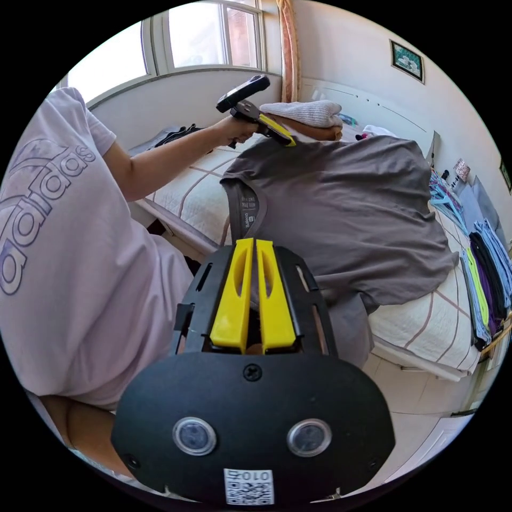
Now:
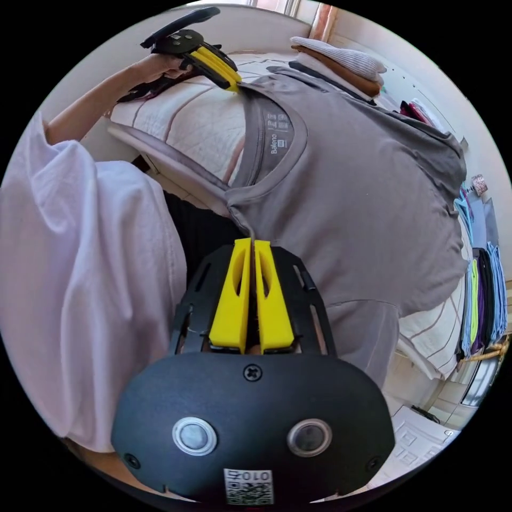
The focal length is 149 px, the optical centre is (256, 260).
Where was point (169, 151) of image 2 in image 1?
[183, 224]
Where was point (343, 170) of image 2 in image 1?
[293, 227]
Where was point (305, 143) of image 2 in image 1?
[266, 215]
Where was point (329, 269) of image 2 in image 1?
hidden
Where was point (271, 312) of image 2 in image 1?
moved
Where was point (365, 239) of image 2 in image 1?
[315, 271]
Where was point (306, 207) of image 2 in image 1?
hidden
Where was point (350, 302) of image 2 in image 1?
hidden
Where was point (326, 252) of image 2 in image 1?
hidden
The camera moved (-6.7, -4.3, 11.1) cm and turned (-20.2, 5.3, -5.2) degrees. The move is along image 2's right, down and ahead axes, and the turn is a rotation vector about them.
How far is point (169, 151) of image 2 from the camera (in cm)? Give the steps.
Same point in image 1: (183, 224)
Lens distortion: too large to triangulate
Depth ≈ 26.7 cm
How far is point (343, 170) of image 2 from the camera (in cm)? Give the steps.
Same point in image 1: (293, 227)
Lens distortion: too large to triangulate
Depth ≈ 18.7 cm
